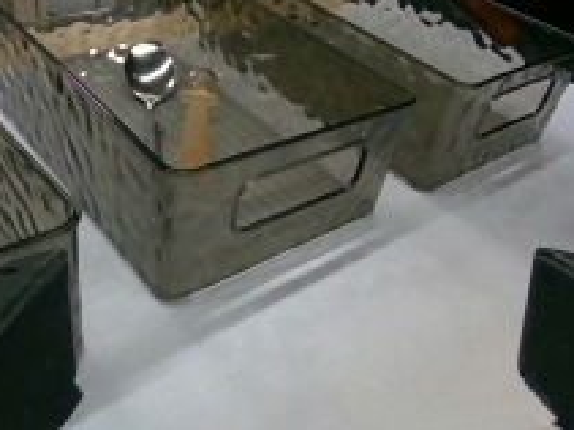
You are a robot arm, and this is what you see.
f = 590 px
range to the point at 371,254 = 33.0 cm
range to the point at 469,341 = 29.0 cm
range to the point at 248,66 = 41.2 cm
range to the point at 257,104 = 41.6 cm
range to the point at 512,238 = 36.4 cm
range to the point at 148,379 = 24.0 cm
